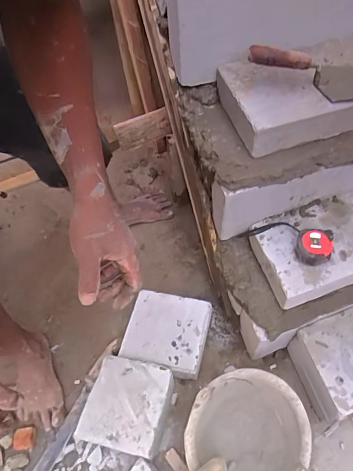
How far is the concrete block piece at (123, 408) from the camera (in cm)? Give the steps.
Endpoints: (139, 360), (114, 450)
Real size ≈ 22.3 cm
Size in the image = sqrt((139 - 114)^2 + (450 - 360)^2) = 93 px
Focal length ≈ 360 px
Depth = focal length * real size / size in the image = 360 * 22.3 / 93 = 86.3 cm
